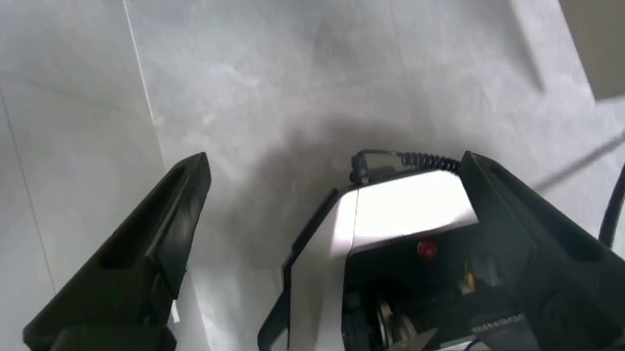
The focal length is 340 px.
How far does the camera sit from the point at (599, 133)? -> 81.5 centimetres
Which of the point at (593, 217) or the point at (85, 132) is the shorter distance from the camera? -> the point at (85, 132)
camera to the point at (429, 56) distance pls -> 75.6 centimetres
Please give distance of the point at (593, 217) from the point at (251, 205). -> 83.8 centimetres
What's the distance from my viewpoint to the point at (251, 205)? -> 73.9 centimetres
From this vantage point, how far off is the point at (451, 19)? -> 75.5 centimetres
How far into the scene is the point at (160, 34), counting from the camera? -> 68.7 centimetres
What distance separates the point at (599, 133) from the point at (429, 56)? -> 46.9 centimetres
